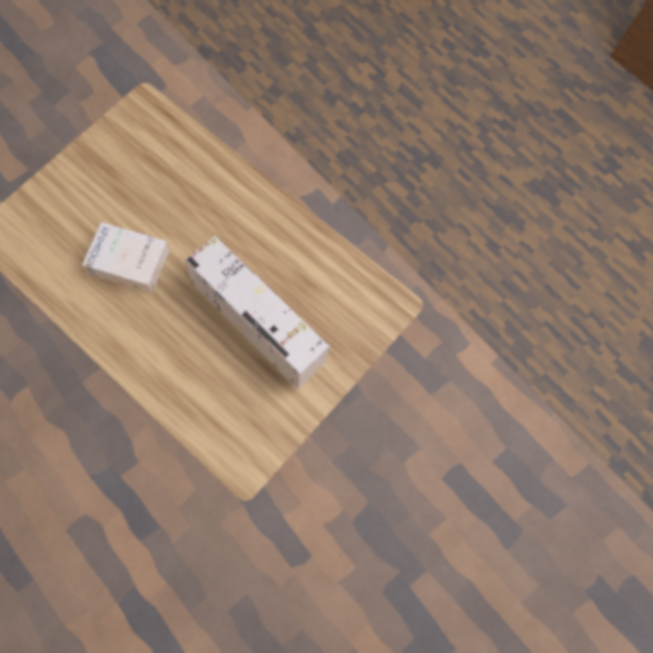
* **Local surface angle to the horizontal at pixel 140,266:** 0°
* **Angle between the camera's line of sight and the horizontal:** 71°
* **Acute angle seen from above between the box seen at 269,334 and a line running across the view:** 45°
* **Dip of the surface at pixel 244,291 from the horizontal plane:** 0°
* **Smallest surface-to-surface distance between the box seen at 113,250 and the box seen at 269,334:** 0.03 m
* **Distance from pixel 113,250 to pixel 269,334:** 0.18 m
